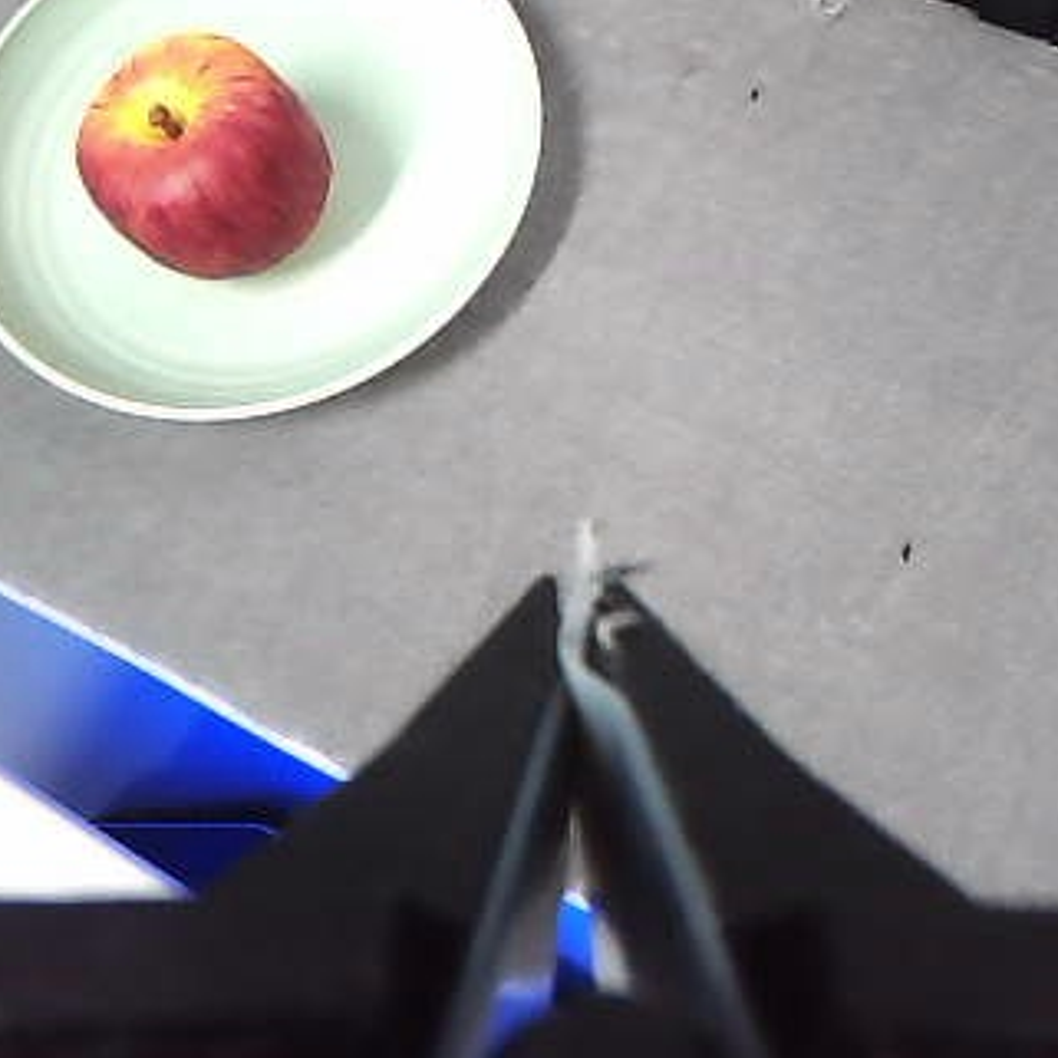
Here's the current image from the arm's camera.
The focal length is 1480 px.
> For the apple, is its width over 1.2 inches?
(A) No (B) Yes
B
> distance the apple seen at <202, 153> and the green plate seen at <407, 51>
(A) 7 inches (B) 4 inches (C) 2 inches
B
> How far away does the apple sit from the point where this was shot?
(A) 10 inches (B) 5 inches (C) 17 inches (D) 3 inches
C
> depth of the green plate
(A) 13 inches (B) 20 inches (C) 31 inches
B
